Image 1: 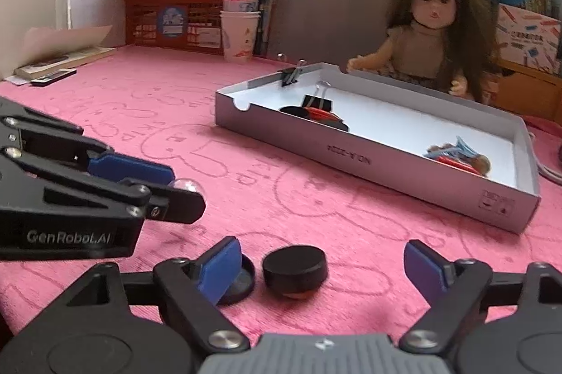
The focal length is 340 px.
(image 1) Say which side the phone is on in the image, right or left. Left.
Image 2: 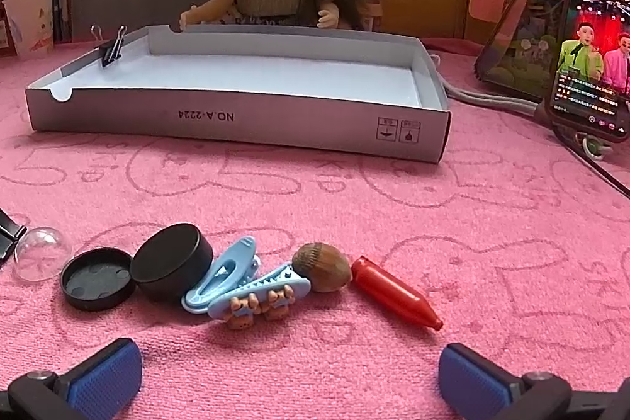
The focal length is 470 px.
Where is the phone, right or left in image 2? Right.
